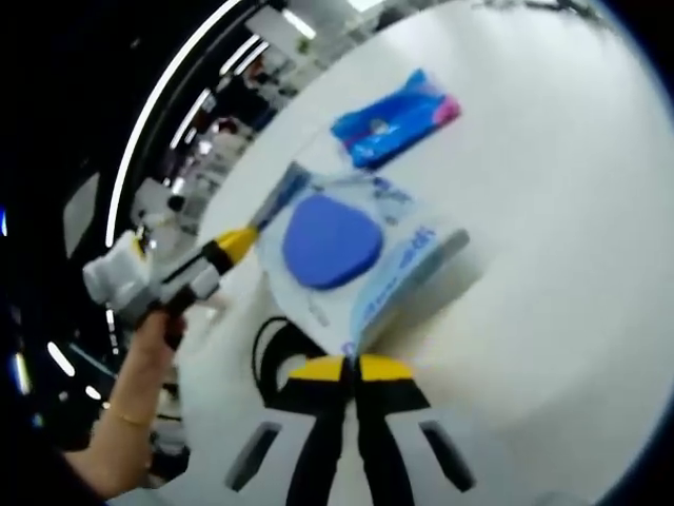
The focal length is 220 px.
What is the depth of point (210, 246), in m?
0.21
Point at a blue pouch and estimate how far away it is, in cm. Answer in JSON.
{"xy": [375, 132], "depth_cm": 21.1}
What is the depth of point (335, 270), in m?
0.15
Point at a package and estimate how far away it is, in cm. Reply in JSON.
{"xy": [344, 316], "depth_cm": 13.5}
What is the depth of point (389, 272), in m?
0.12
